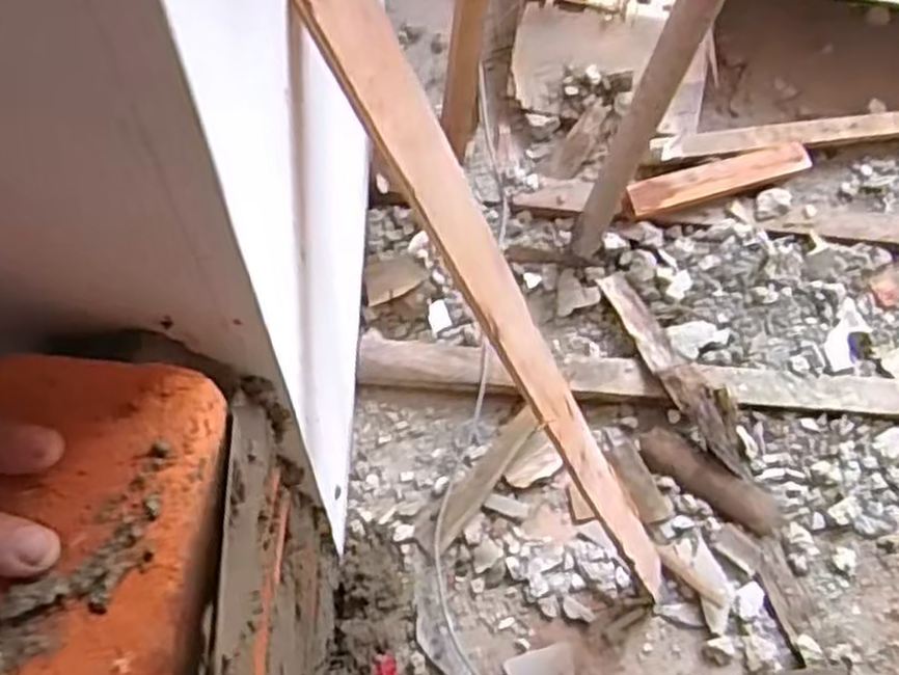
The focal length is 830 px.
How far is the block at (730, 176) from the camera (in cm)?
137.4
